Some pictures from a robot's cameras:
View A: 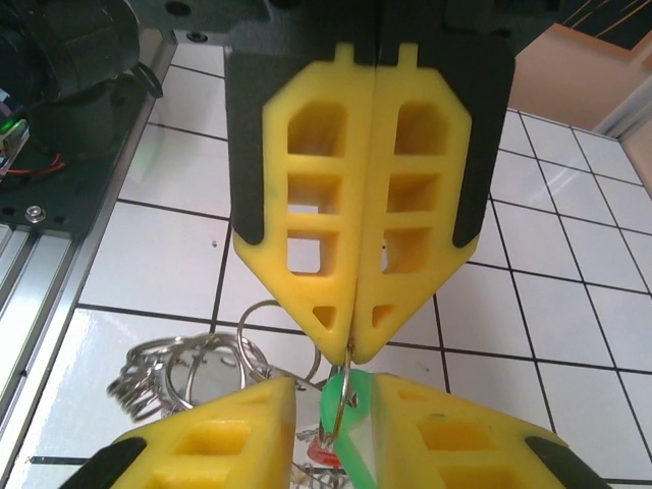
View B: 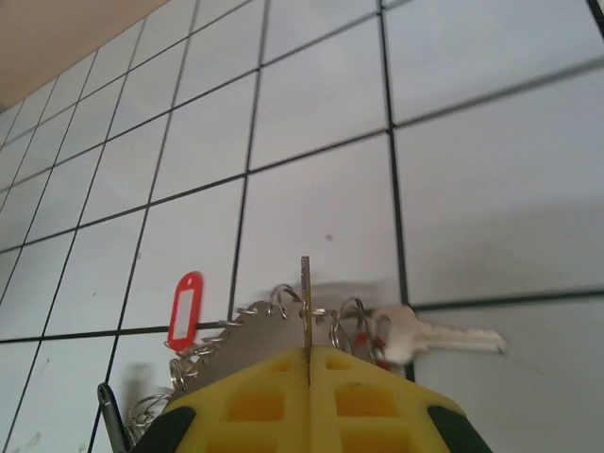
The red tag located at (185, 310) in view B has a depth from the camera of 23 centimeters.
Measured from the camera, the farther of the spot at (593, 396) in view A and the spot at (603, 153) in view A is the spot at (603, 153) in view A.
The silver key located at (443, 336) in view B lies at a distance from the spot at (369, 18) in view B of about 21 centimeters.
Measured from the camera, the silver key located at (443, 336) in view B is 15 centimeters away.
